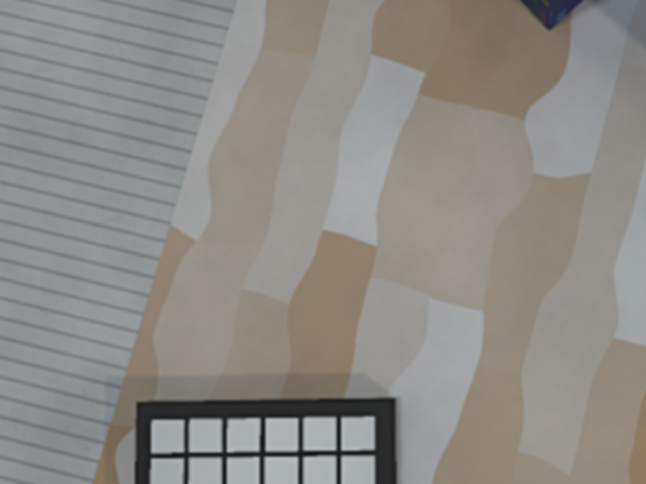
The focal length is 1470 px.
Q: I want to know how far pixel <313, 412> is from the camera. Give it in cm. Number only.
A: 74.0
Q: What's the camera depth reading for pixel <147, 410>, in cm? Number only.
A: 75.3
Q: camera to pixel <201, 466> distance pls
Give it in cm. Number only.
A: 74.3
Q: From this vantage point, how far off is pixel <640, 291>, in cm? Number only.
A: 73.6
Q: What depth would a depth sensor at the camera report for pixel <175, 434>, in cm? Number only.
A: 74.7
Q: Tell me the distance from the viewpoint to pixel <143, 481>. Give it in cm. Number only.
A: 74.9
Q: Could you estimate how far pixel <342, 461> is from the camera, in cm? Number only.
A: 73.2
